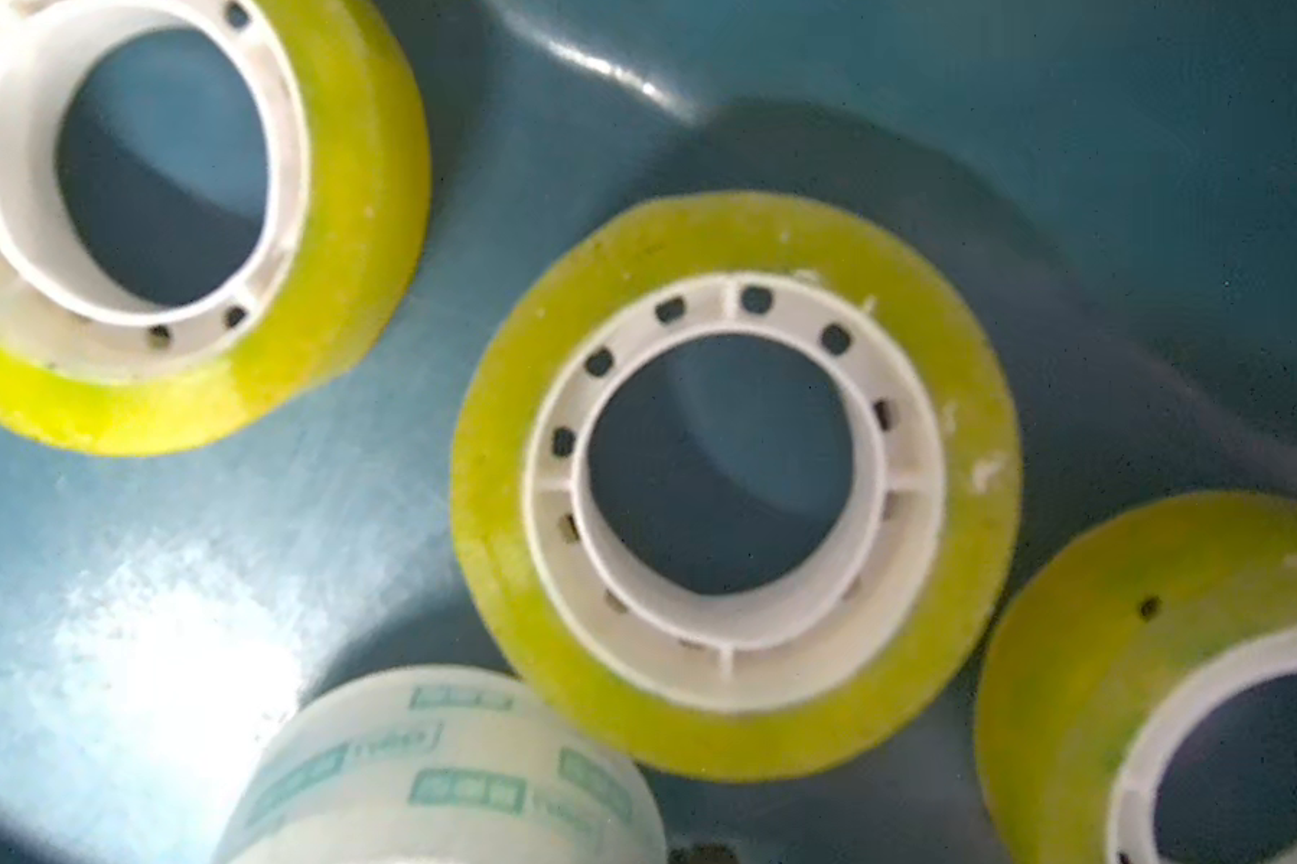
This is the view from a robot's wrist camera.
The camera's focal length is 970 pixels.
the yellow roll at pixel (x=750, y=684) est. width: 4.7 centimetres
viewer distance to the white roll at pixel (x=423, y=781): 8.8 centimetres
